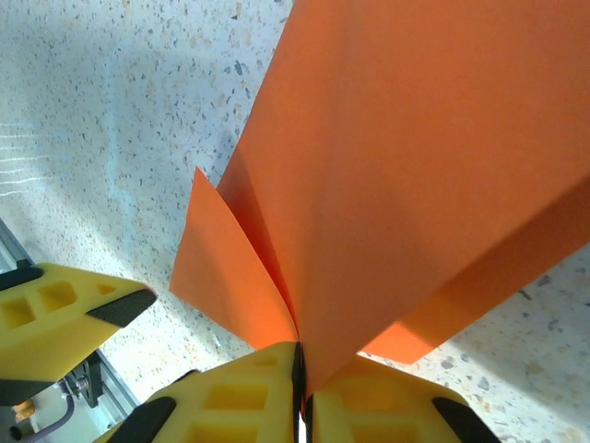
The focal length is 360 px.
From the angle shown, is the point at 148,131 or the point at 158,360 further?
the point at 158,360

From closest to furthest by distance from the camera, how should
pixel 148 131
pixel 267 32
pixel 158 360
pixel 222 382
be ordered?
pixel 222 382 < pixel 267 32 < pixel 148 131 < pixel 158 360

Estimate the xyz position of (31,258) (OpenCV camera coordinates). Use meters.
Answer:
(-0.308, 0.039, 0.416)

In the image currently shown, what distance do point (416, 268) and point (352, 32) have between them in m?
0.062

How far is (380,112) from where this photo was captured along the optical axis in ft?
0.289

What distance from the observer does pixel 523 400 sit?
0.291 ft

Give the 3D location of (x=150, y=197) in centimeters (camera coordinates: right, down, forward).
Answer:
(-7.7, -1.4, 18.9)

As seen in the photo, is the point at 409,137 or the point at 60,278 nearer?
the point at 409,137

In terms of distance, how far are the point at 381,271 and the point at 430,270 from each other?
0.036 feet

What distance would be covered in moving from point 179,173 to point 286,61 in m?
0.080

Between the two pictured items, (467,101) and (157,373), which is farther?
(157,373)

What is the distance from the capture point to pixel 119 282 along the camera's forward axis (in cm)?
13.3

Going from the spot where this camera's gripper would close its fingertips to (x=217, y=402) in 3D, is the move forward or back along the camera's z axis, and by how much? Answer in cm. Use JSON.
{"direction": "back", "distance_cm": 2.7}

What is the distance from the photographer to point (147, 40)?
0.519ft

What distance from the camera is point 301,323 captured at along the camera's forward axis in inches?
3.91

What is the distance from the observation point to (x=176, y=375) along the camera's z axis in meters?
0.221

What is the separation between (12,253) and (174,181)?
1.424 feet

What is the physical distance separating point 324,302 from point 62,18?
23.4 centimetres

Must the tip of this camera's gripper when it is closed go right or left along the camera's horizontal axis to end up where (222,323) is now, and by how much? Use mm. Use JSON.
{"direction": "left", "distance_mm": 32}

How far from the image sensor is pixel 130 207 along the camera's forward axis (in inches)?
8.18

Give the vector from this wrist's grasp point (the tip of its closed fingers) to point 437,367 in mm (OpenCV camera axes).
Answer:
(39, 6, 9)

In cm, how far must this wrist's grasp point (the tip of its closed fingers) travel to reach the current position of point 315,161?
5.6

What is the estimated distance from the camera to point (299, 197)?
0.116 m

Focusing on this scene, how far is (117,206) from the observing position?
0.220 meters

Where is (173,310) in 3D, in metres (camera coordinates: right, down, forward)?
(-0.069, 0.048, 0.203)

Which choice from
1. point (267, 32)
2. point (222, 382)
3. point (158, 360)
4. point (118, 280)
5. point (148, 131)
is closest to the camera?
point (222, 382)

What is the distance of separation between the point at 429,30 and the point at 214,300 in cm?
12.0
